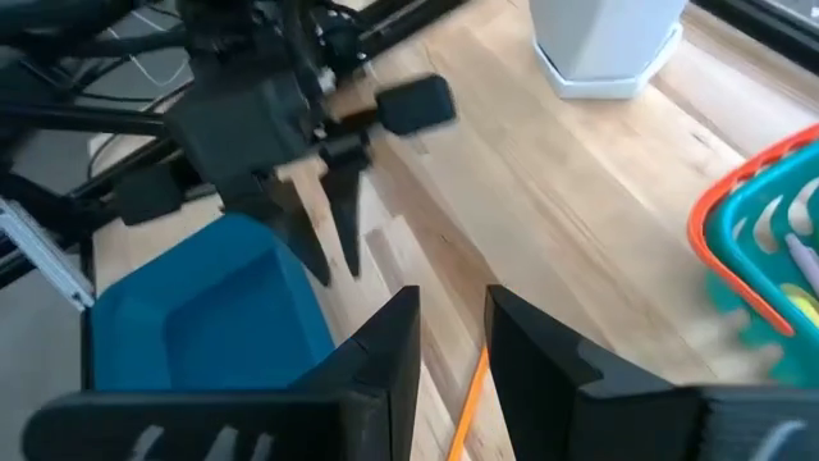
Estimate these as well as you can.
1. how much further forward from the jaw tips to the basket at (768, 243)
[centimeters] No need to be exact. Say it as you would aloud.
eighteen centimetres
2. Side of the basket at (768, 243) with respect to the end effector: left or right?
right
